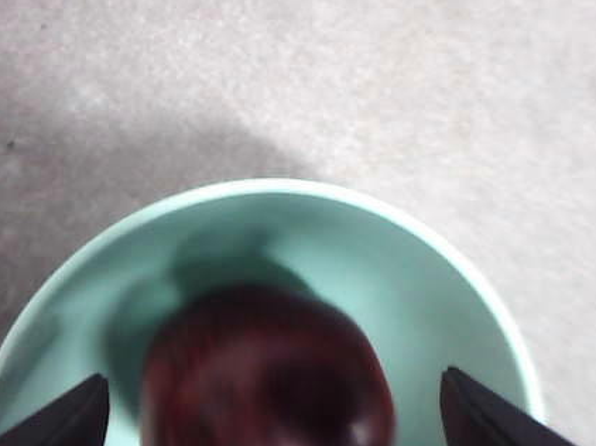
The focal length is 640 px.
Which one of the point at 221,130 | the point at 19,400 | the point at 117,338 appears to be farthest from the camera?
the point at 221,130

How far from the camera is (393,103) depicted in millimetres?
200

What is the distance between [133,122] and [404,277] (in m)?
0.089

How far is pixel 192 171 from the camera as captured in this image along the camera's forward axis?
0.188 metres

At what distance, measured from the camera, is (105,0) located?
18.4 cm

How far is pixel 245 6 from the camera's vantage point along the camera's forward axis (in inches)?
7.57

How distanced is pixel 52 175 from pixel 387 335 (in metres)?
0.103

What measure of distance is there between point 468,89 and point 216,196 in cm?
10.4

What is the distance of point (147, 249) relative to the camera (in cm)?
15.4

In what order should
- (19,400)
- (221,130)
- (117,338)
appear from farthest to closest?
(221,130)
(117,338)
(19,400)

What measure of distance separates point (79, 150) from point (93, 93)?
0.017 metres

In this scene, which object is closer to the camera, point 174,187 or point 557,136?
point 174,187

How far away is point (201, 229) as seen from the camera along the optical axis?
0.158 metres

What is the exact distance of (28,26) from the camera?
7.09 inches

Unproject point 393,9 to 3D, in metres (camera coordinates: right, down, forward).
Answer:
(0.029, -0.066, 0.201)

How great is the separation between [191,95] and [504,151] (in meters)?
0.100

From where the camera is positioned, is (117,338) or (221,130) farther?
(221,130)

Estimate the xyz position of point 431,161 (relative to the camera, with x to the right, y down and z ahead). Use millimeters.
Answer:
(42, -19, 202)

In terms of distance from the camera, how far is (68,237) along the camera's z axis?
18.0 centimetres

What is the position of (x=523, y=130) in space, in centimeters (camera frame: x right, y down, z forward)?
(7.2, -2.9, 20.8)

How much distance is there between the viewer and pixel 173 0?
7.41 inches

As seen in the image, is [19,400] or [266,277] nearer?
[19,400]

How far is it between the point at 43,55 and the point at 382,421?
134 mm
